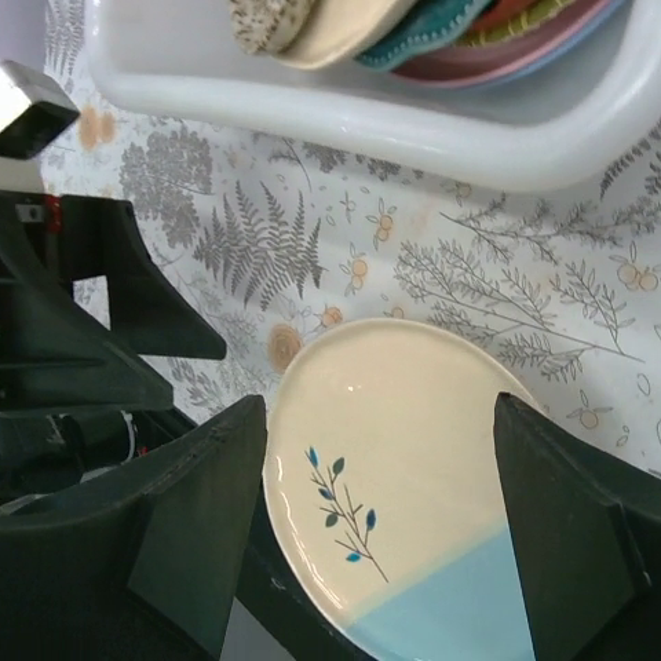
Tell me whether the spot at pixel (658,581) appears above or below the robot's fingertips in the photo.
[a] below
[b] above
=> [a] below
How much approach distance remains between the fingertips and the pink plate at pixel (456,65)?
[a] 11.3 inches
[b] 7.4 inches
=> [b] 7.4 inches
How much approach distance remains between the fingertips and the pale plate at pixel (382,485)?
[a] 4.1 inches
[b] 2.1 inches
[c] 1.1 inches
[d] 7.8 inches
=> [b] 2.1 inches
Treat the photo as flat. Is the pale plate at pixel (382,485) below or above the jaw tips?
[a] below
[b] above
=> [a] below
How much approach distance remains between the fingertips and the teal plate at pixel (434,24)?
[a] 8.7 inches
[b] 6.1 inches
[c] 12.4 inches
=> [b] 6.1 inches
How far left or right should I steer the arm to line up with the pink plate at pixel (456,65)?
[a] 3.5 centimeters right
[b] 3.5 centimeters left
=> [a] 3.5 centimeters right
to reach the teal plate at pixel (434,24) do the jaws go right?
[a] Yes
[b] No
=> [a] Yes
